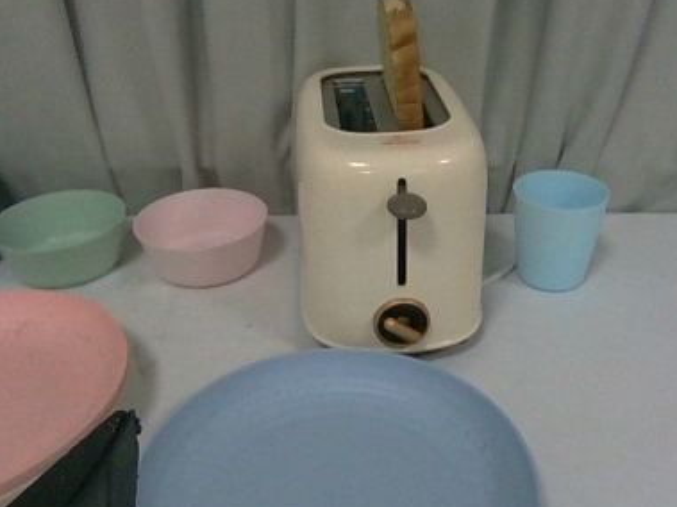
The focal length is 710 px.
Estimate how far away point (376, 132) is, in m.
0.494
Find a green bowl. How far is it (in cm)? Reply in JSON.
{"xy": [65, 250], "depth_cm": 60.3}
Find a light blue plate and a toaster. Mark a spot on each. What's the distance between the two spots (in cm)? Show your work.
Light blue plate: at (338, 500), depth ~ 40.8 cm
Toaster: at (390, 197), depth ~ 45.0 cm
Difference across the image ~ 18.1 cm
Depth difference = 45.0 - 40.8 = 4.2 cm
Distance = sqrt(difference across the image**2 + depth difference**2) = sqrt(18.1**2 + 4.2**2) = 18.6 cm
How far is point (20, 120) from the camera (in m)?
0.661
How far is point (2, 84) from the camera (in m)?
0.640
